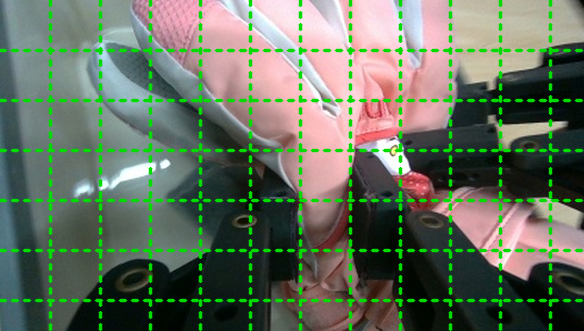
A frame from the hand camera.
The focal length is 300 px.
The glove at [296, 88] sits 7.9cm from the camera.
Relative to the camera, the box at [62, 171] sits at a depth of 14.8cm.
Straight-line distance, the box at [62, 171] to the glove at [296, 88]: 13.6cm.
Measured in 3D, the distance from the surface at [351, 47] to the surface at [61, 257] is 15.3cm.
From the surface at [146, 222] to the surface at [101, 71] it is 9.7cm.
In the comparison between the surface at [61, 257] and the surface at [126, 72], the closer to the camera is the surface at [126, 72].
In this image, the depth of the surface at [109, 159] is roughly 15.9cm.
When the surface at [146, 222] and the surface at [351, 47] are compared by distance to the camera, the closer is the surface at [351, 47].
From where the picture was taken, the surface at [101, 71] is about 8.0cm away.
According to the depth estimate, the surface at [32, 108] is 14.7cm from the camera.
